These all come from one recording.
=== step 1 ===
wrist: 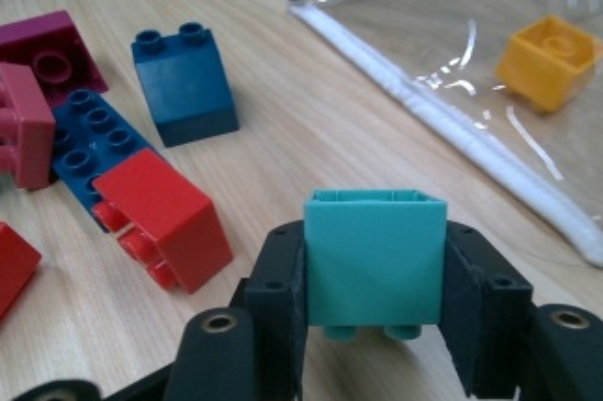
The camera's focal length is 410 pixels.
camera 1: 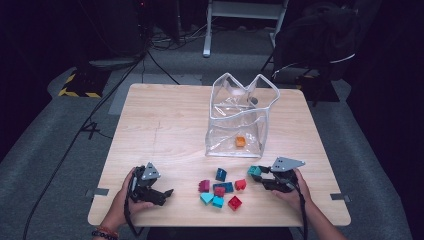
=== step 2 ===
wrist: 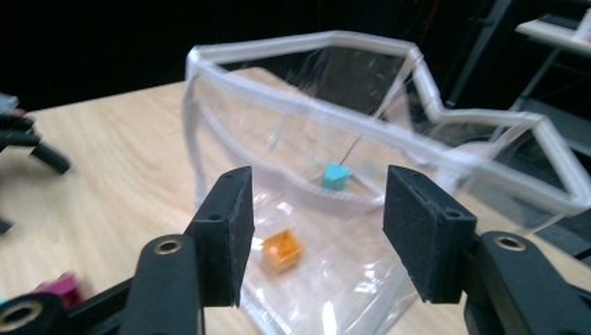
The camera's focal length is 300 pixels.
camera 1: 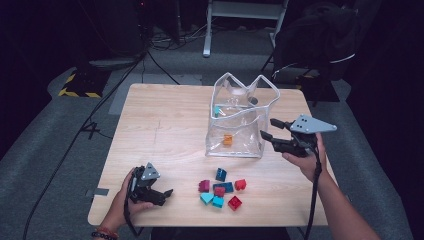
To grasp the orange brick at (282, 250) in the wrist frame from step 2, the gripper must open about 39 millimetres.
